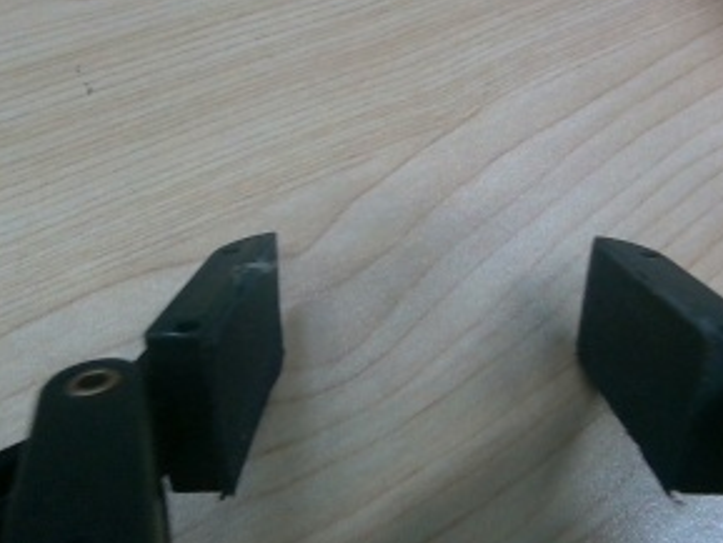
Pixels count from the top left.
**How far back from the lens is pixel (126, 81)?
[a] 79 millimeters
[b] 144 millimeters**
b

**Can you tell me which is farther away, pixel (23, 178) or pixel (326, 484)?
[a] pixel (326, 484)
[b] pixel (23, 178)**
b

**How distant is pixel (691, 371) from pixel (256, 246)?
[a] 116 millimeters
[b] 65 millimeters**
b

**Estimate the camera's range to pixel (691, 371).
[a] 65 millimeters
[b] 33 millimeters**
a

